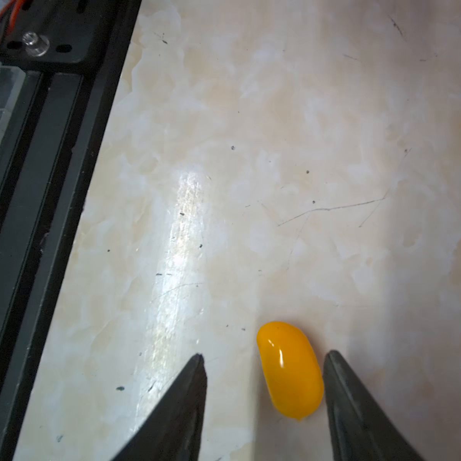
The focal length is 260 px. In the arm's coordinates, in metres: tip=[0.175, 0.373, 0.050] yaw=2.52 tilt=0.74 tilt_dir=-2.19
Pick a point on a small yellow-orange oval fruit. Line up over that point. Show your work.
Small yellow-orange oval fruit: pixel (291, 368)
Spot straight below the gripper: (267, 358)
Gap right in the picture: about 0.010 m
Gap up in the picture: about -0.004 m
Picture right, in the arm's axes = (cos(yaw), sin(yaw)) = (cos(2.52), sin(2.52)) = (-0.813, 0.582)
Picture up, in the arm's axes = (-sin(yaw), cos(yaw)) = (-0.582, -0.813)
Move = gap right * picture right + gap up * picture up = 0.010 * (-0.813, 0.582) + (-0.004) * (-0.582, -0.813) = (-0.006, 0.009) m
New position = tip + move = (0.175, 0.373) + (-0.006, 0.009) = (0.169, 0.382) m
Distance to move = sqrt((-0.006)^2 + 0.009^2) = 0.011 m
Already lined up (within 0.02 m)? 0.011 < 0.02, so yes
